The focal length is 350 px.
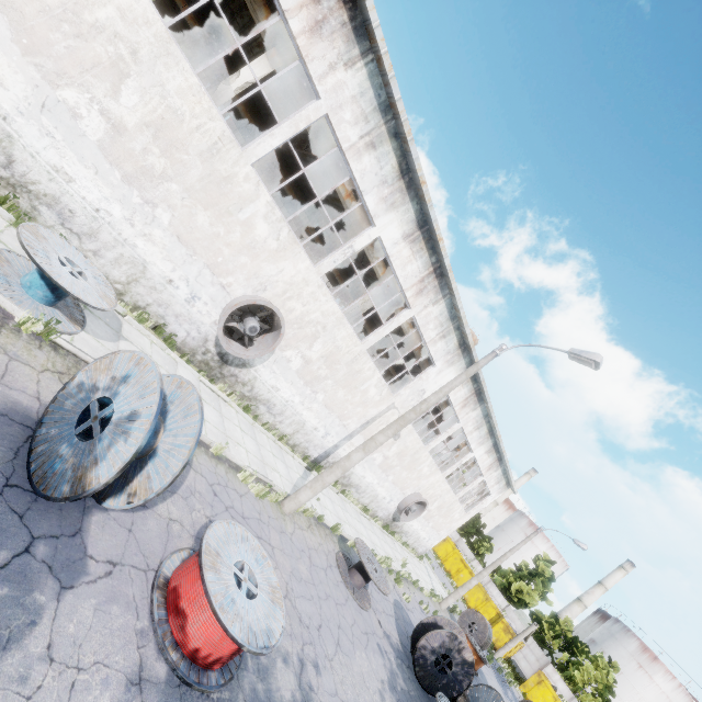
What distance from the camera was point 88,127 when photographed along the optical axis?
8094 mm

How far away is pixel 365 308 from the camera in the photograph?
1764cm

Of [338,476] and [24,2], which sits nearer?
[24,2]

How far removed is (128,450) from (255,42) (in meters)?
21.2

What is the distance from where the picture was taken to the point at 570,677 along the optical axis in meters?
37.2

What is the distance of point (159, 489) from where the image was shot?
4.84m

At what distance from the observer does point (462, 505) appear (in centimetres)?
2822

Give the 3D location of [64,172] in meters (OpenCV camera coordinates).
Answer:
(-6.79, -4.22, 8.31)

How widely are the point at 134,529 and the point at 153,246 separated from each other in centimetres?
750

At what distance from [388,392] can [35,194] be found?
1409cm

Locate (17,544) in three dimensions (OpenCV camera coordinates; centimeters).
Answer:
(-378, 219, 397)

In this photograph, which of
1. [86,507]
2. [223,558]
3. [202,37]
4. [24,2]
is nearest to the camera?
[86,507]

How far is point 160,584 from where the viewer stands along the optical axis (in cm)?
528

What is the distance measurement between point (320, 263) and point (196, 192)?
14.4 ft

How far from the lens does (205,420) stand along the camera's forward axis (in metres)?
10.3

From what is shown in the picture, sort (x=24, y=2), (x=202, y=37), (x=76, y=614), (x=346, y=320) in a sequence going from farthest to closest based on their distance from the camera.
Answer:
(x=202, y=37)
(x=346, y=320)
(x=24, y=2)
(x=76, y=614)

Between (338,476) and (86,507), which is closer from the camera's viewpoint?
(86,507)

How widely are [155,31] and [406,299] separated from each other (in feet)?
35.8

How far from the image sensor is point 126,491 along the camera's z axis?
5.00 meters

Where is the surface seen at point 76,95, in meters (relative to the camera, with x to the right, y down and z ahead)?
(-6.07, -5.64, 7.76)

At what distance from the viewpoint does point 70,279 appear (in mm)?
6824

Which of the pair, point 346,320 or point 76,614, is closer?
point 76,614

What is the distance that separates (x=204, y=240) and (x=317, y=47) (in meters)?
5.89
